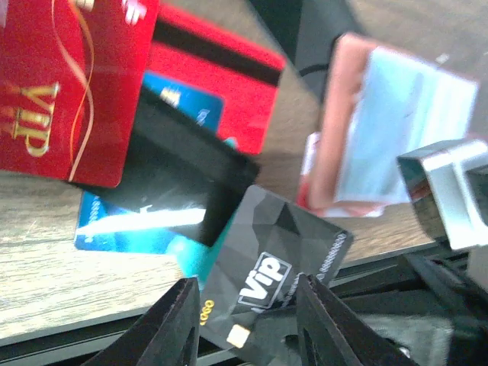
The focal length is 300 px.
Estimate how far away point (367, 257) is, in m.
0.24
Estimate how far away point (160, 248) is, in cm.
15.4
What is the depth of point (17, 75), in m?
0.11
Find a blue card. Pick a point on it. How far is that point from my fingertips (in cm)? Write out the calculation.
Where the fingertips would meet: pixel (249, 294), depth ≈ 9.5 cm
Blue card: pixel (202, 106), depth ≈ 14.5 cm
Forward = object depth - fingertip depth = 14.5 - 9.5 = 5.0 cm
Right of the fingertips ≈ -2.2 cm
Down from the fingertips ≈ -7.3 cm
Total distance = √(forward² + right² + down²) = √(5.0² + (-2.2)² + (-7.3)²) = 9.1 cm
